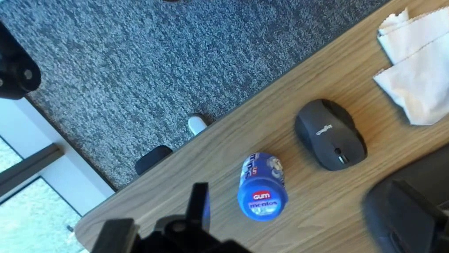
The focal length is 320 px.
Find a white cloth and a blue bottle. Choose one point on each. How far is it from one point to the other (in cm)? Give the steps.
White cloth: pixel (436, 77), depth ≈ 38.7 cm
Blue bottle: pixel (261, 195), depth ≈ 36.6 cm
Offset in the image plane ≈ 25.2 cm
Depth offset = 38.7 - 36.6 = 2.1 cm
Total distance = √(offset in the image plane² + depth offset²) = √(25.2² + 2.1²) = 25.3 cm
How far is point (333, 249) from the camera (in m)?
0.501
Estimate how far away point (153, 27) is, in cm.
110.4
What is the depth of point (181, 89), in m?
1.181
